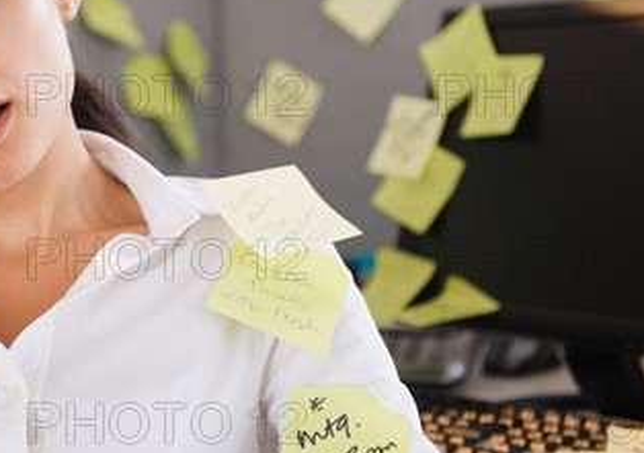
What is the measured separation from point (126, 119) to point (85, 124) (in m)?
0.05

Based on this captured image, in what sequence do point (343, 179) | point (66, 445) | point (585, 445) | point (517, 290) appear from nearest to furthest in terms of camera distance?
point (66, 445) < point (585, 445) < point (517, 290) < point (343, 179)

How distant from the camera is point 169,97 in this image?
1799 mm

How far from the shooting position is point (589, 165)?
57.8 inches

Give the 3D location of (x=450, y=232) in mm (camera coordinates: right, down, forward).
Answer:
(137, 6, 1564)

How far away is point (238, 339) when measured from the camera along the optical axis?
1092 millimetres

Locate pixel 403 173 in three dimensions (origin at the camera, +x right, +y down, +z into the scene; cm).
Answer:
(9, -6, 163)

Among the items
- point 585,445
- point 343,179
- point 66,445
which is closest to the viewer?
point 66,445

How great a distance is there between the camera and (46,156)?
1.19 m

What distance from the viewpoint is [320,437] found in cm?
104

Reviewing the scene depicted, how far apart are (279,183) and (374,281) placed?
492 millimetres

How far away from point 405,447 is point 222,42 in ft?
3.09

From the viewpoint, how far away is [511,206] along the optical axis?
152 centimetres

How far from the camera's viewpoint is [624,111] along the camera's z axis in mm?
1445

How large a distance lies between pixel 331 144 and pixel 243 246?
708mm

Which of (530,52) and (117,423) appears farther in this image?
(530,52)

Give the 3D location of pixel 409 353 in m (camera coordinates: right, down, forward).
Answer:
(0.09, 0.14, 1.59)

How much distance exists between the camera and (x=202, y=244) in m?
1.13

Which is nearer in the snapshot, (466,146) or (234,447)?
(234,447)

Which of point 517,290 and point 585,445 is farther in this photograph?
point 517,290

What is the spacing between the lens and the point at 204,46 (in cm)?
185

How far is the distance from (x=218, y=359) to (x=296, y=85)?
2.59 feet

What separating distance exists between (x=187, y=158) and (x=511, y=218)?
0.49 m
